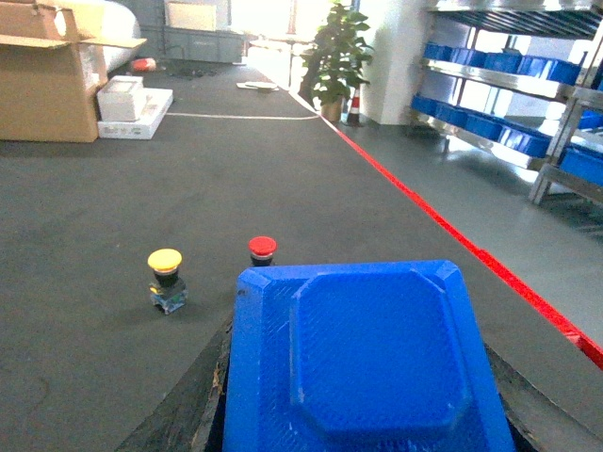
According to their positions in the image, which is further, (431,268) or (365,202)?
(365,202)

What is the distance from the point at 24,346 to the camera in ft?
1.41

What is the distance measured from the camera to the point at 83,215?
2.300ft

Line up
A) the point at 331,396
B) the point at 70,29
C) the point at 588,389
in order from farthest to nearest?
the point at 70,29 > the point at 588,389 > the point at 331,396

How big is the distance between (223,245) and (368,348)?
613 mm

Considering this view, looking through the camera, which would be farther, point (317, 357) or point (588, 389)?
point (588, 389)

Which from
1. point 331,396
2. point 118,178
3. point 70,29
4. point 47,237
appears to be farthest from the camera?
point 70,29

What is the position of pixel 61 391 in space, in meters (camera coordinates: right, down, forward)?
(-0.252, 0.159, 0.385)

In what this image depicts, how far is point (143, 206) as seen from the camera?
0.76 m

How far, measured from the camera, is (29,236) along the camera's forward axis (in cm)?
62.3

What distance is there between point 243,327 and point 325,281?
0.056ft

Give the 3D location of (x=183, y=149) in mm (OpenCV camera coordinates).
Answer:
(-357, -243, 1069)

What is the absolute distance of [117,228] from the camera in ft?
2.21

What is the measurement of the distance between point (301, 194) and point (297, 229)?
167mm

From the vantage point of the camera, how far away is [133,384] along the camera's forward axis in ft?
1.31

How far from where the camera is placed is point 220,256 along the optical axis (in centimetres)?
62.5

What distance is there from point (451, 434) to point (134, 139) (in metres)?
1.21

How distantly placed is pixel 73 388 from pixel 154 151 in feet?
2.55

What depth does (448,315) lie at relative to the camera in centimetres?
6.9

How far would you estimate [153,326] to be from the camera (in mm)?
473

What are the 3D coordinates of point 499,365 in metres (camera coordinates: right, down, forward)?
(0.035, 0.024, 0.071)

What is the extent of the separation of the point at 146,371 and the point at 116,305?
125 millimetres

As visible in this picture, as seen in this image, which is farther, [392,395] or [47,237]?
[47,237]
